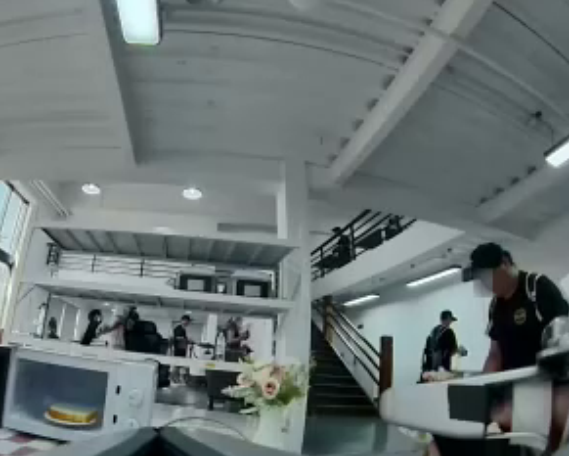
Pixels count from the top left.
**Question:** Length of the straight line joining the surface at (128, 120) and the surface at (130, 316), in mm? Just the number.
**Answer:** 2411

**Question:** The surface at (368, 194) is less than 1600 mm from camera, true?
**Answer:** no

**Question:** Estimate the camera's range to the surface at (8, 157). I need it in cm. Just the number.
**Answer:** 214.0

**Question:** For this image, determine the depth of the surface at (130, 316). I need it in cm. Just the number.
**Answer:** 324.4

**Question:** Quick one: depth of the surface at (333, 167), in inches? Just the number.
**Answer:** 121.1

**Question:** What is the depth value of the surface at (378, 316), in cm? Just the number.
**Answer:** 567.3

